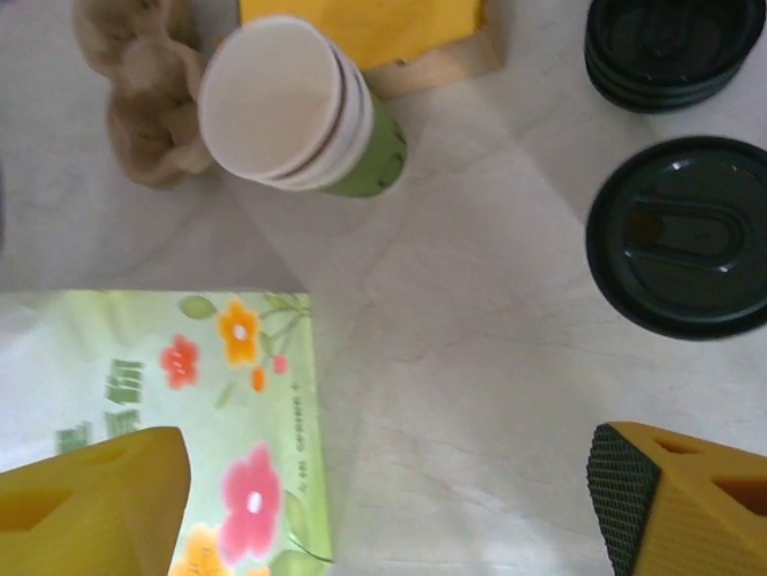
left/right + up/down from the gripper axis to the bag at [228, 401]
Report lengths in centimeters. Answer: 9.3 cm to the left, 14.3 cm down
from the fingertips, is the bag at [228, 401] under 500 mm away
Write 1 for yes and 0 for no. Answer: 1
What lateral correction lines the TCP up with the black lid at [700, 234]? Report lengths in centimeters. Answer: 12.9 cm to the right
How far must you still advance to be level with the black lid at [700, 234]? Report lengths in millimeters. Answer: 130 mm
